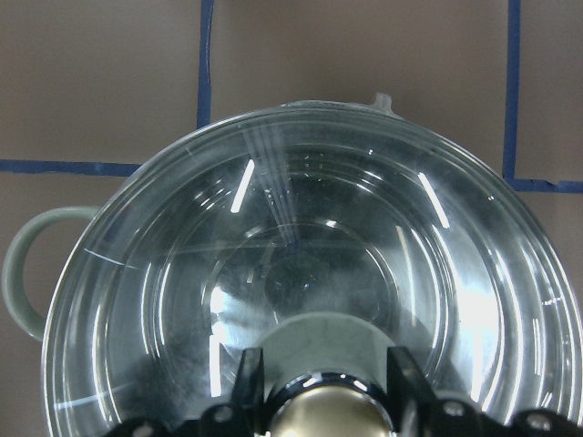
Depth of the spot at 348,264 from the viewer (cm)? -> 29.0 centimeters.
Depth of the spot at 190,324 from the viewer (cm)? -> 26.9 centimeters.
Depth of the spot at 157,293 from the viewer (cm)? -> 24.5 centimeters.
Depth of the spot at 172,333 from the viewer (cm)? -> 26.0 centimeters.
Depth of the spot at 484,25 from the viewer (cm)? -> 32.9 centimeters.
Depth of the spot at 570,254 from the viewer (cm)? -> 33.7 centimeters.
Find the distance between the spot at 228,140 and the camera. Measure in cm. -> 19.6 centimeters.
